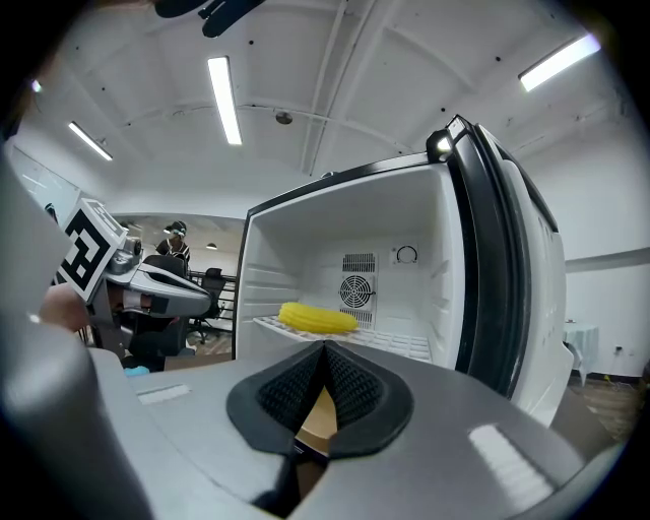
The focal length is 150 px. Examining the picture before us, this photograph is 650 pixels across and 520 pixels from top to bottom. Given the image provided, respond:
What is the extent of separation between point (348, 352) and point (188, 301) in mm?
172

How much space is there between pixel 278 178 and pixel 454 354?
3508 mm

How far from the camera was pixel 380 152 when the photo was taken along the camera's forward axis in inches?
91.86

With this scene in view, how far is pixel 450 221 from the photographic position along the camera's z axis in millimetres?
129

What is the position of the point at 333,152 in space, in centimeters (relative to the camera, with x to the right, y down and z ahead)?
(14.7, -199.0, 248.1)

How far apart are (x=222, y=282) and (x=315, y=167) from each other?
2947 mm

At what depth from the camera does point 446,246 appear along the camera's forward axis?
0.140m

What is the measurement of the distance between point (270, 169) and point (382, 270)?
11.058 ft

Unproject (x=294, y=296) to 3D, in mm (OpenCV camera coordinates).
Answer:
(-95, 106, 447)

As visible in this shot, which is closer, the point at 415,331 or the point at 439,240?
the point at 439,240

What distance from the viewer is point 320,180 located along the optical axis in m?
0.235

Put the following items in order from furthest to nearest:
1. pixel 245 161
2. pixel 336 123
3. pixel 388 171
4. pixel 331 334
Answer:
pixel 245 161 → pixel 336 123 → pixel 331 334 → pixel 388 171

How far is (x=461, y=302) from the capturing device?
111 millimetres

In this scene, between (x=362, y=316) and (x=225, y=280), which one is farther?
(x=225, y=280)

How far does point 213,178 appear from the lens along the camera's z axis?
2.479m

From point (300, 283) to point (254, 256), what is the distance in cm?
17.4

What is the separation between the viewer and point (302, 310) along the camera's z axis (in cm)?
28.8

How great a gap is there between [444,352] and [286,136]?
3.139 meters

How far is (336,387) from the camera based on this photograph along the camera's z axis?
0.280ft

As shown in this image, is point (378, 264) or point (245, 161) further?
point (245, 161)

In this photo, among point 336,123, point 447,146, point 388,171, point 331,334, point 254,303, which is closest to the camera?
point 447,146

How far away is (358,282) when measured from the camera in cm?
37.9

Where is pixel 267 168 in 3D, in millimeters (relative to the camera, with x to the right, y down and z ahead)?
(-1201, -1923, 2784)
